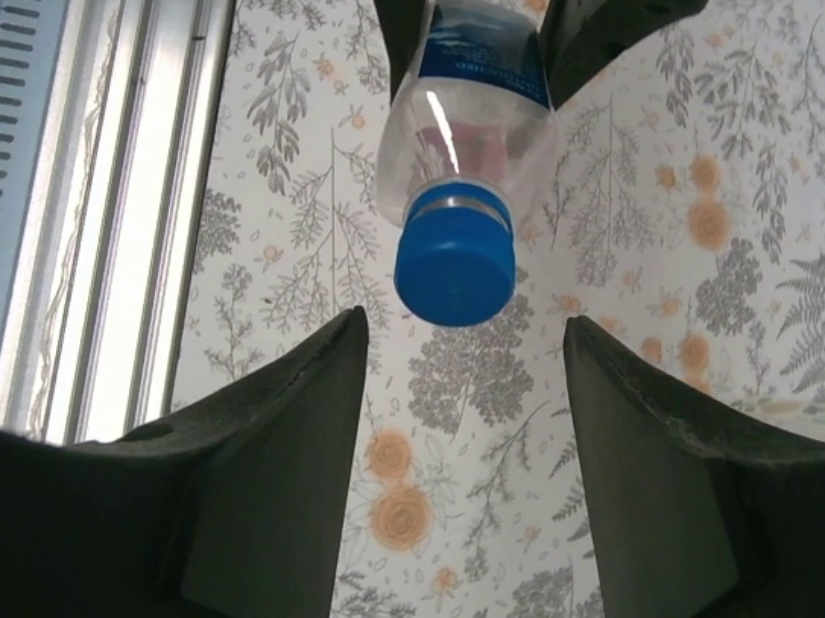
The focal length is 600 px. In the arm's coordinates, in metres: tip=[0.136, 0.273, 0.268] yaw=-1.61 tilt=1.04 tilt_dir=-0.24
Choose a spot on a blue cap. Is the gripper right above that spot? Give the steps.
Blue cap: at (455, 261)
Where the gripper would land: (464, 327)
Error right in the image ≈ -0.005 m
Error up in the image ≈ 0.016 m
Image right, in the arm's axes = (cos(yaw), sin(yaw)) = (cos(-1.61), sin(-1.61)) = (-0.039, -0.999)
Image up, in the arm's axes = (-sin(yaw), cos(yaw)) = (0.999, -0.039)
Move = error right × image right + error up × image up = -0.005 × (-0.039, -0.999) + 0.016 × (0.999, -0.039) = (0.016, 0.004) m
Target = tip + move = (0.136, 0.273) + (0.016, 0.004) = (0.152, 0.277) m
Distance to move = √(0.016² + 0.004²) = 0.016 m
Lined up (within 0.02 m)? 0.016 < 0.02, so yes
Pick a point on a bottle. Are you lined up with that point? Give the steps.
Bottle: at (467, 151)
Where the gripper would land: (464, 327)
Error right in the image ≈ 0.004 m
Error up in the image ≈ 0.050 m
Image right, in the arm's axes = (cos(yaw), sin(yaw)) = (cos(-1.61), sin(-1.61)) = (-0.039, -0.999)
Image up, in the arm's axes = (-sin(yaw), cos(yaw)) = (0.999, -0.039)
Move = error right × image right + error up × image up = 0.004 × (-0.039, -0.999) + 0.050 × (0.999, -0.039) = (0.050, -0.006) m
Target = tip + move = (0.136, 0.273) + (0.050, -0.006) = (0.186, 0.267) m
Distance to move = √(0.050² + (-0.006)²) = 0.050 m
Lined up (within 0.02 m)? 0.050 ≥ 0.02, so no
